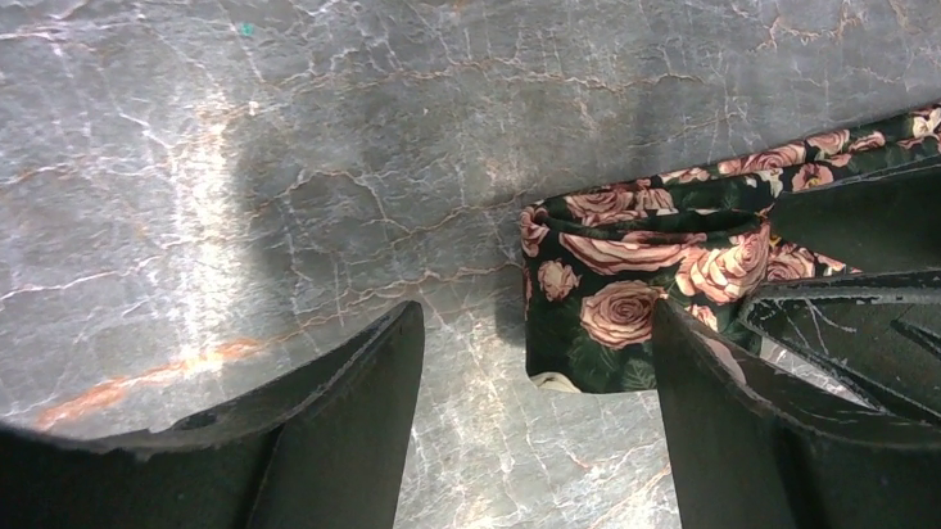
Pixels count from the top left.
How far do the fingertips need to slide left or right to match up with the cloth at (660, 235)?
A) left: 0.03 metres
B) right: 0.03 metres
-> B)
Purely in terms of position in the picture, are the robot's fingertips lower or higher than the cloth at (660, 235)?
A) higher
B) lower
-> B)
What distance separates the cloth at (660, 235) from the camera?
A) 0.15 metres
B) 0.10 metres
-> A)
